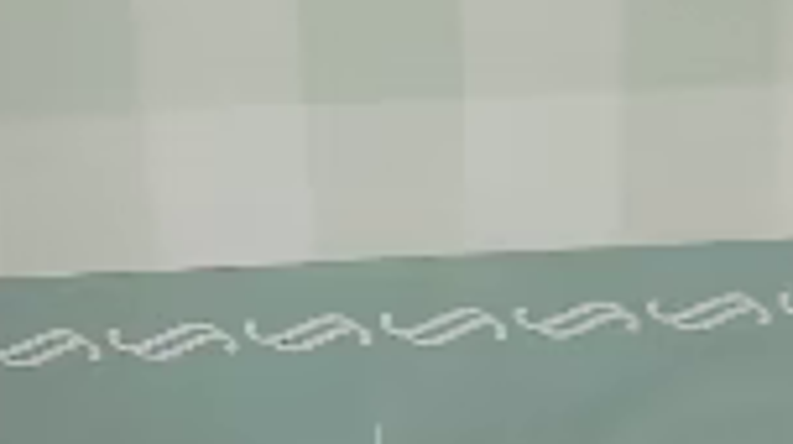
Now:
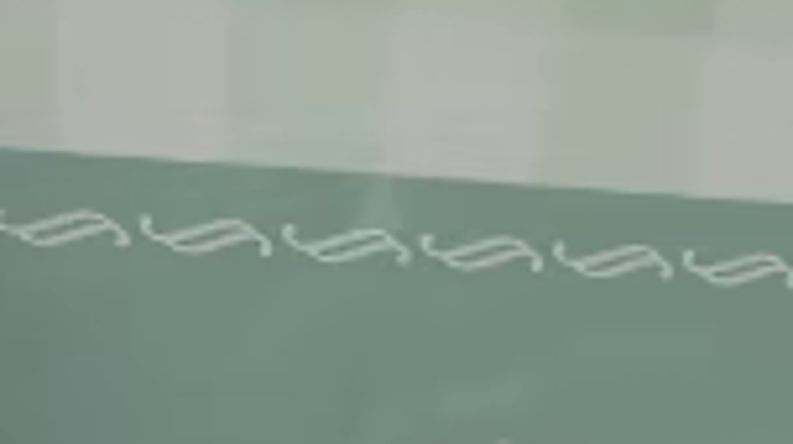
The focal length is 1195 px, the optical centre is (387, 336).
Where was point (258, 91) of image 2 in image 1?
[343, 191]
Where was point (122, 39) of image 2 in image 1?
[212, 159]
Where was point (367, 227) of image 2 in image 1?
[462, 306]
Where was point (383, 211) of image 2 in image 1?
[476, 290]
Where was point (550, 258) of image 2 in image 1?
[645, 316]
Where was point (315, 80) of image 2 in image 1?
[396, 174]
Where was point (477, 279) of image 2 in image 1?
[575, 345]
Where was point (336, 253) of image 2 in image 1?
[433, 335]
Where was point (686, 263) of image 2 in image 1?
[783, 306]
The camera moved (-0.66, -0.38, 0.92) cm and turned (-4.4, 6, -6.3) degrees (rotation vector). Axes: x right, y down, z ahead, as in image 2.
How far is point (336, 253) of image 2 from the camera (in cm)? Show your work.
Match in image 1: (433, 335)
Lens distortion: small
Corrected for the turn = (433, 335) rotated by (4.4, -6, 6.3) degrees = (313, 241)
Shift in x = 313 - 336 = -23 px
Pixels from centre = 313 - 387 = -74 px
Depth = (focal length × move right - pixels from centre × move ahead) / shift = (1195 × (-0.66) - (-74) × 0.92) / (-23) = (-788.7 - (-68.08)) / (-23) = -720.62 / (-23) = 31.3 cm
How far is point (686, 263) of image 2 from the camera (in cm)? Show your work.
Match in image 1: (783, 306)
Lens distortion: small
Corrected for the turn = (783, 306) rotated by (4.4, -6, 6.3) degrees = (655, 252)
Shift in x = 655 - 686 = -31 px
Pixels from centre = 655 - 387 = 268 px
Depth = (focal length × move right - pixels from centre × move ahead) / shift = (1195 × (-0.66) - 268 × 0.92) / (-31) = (-788.7 - 246.56) / (-31) = -1035.26 / (-31) = 33.4 cm
